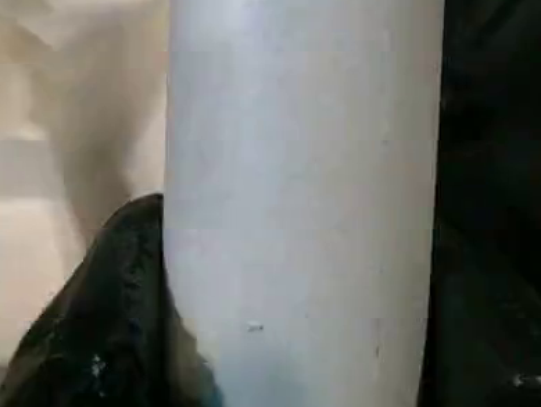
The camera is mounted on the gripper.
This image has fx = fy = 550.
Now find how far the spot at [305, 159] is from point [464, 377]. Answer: 3.5 centimetres
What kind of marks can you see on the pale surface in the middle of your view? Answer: A few small scuffs
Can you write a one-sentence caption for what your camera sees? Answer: A smooth white cylinder stands upright between shiny black shapes, with a cream-coloured background on the left.
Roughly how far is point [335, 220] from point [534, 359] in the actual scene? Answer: 2.9 centimetres
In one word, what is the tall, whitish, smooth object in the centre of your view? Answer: Tube
